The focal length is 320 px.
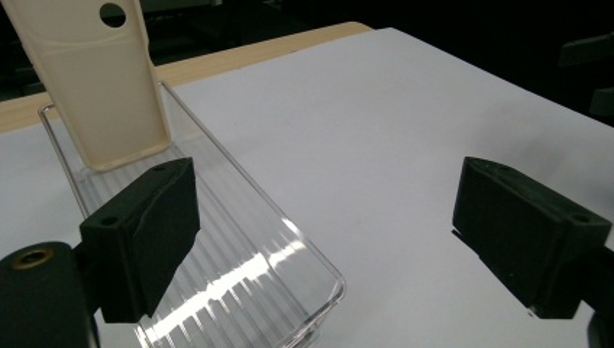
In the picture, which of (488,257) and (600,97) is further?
(600,97)

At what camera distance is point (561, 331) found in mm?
251

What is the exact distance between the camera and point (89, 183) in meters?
0.286

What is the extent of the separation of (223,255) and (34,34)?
0.684 ft

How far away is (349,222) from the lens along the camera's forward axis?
299mm

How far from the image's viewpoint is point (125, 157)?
31.0cm

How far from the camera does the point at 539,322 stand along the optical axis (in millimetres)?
254

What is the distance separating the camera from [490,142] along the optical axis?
0.424 metres

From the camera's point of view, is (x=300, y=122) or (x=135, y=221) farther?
(x=300, y=122)

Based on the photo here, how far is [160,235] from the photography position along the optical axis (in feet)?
0.250

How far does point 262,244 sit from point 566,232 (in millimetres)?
229

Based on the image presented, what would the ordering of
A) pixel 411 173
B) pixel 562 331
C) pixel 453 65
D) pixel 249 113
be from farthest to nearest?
pixel 453 65
pixel 249 113
pixel 411 173
pixel 562 331

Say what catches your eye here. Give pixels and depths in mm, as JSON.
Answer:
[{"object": "case", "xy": [93, 80], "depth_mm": 255}]

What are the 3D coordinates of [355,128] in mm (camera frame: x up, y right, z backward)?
(59, 63, -405)

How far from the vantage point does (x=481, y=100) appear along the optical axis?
1.651 feet

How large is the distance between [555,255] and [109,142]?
1.084 ft

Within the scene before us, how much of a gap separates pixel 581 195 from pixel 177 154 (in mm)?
469

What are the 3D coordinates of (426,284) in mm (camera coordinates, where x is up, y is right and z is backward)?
(-93, 101, -264)
